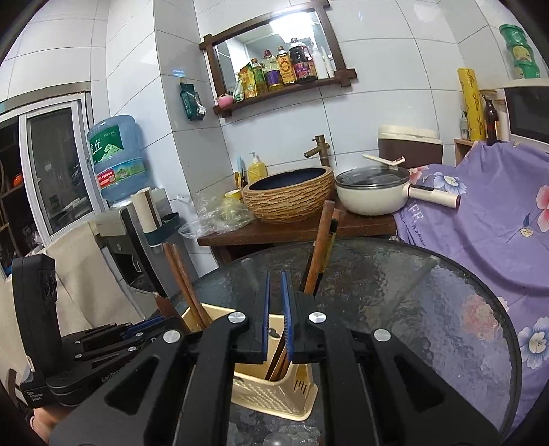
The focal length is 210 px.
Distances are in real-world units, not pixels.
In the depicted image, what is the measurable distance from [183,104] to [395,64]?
1.06m

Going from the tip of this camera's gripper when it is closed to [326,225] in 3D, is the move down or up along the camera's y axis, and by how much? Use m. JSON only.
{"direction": "up", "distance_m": 0.033}

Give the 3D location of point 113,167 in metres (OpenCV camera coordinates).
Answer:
(-0.690, -0.232, 0.693)

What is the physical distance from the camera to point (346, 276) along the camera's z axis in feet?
1.46

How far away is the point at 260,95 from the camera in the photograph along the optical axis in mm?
898

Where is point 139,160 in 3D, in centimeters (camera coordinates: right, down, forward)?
(-63.0, -28.8, 81.5)

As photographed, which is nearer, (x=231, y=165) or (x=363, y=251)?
(x=363, y=251)

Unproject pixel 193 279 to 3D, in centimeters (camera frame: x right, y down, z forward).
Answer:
(-44.2, 31.4, 106.5)

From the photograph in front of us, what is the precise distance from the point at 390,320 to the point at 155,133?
107.8 centimetres

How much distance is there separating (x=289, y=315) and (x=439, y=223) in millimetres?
651

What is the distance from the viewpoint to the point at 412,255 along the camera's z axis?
428 millimetres

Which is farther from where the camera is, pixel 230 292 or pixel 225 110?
pixel 225 110

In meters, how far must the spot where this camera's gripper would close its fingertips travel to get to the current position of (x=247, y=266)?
0.48

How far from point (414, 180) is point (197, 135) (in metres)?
0.96

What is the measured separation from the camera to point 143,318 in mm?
1003

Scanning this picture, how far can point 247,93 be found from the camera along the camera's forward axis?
0.92 meters

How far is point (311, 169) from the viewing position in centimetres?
97.8

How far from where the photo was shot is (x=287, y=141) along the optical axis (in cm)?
105.3

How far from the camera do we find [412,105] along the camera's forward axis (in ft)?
2.50

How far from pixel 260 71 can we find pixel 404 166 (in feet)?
2.64

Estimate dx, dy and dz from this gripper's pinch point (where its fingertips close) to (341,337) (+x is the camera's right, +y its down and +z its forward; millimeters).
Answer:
(24, 6, -63)

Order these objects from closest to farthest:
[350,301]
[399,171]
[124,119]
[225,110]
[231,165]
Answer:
[350,301] → [399,171] → [124,119] → [225,110] → [231,165]

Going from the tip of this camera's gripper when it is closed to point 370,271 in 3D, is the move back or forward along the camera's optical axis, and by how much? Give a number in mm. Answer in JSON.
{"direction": "forward", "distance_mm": 304}

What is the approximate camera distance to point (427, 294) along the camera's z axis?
0.31 m

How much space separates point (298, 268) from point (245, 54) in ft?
3.75

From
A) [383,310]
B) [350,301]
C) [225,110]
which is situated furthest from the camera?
[225,110]

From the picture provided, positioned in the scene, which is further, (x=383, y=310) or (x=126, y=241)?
(x=126, y=241)
